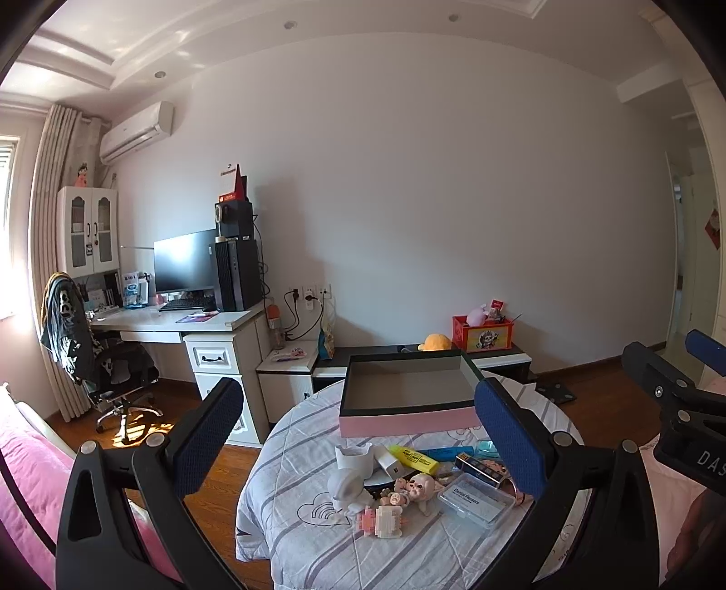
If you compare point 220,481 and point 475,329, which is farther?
point 475,329

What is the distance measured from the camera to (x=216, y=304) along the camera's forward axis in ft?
4.499

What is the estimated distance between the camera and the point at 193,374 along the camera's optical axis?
1.901m

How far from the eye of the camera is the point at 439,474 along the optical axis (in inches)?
12.76

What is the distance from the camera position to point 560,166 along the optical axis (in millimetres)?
1438

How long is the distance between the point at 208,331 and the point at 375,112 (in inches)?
62.11

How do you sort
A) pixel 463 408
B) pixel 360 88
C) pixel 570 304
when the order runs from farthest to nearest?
pixel 570 304 → pixel 360 88 → pixel 463 408

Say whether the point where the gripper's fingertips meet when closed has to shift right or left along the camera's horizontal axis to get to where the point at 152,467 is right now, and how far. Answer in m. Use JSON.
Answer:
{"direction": "left", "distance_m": 0.055}

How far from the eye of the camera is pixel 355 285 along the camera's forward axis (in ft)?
5.478

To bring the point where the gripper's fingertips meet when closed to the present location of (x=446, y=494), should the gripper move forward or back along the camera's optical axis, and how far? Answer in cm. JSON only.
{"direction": "forward", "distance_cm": 13.9}

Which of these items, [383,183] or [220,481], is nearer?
[220,481]

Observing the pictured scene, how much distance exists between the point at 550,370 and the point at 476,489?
77.80 inches

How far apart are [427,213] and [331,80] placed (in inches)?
43.94

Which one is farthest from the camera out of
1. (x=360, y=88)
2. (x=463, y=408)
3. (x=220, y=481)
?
(x=360, y=88)

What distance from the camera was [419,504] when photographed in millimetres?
282

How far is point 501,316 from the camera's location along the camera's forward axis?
155.9 cm

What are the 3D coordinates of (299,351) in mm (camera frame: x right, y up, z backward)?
(-312, -291, -1500)

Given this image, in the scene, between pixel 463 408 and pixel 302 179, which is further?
pixel 302 179

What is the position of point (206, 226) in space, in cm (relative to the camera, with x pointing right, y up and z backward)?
(-100.9, 48.4, -164.9)

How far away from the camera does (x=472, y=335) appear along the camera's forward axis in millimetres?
1460

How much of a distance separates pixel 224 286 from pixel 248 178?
747mm

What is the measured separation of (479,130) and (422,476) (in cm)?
189.2

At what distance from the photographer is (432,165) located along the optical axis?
4.982 ft

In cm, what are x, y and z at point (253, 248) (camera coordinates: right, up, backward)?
(-59.0, 29.0, -151.7)

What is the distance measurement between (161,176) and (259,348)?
1.544 m

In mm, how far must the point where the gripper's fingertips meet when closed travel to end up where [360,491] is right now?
255

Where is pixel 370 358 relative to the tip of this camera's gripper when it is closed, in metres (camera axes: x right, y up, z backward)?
(0.033, -0.111, -0.541)
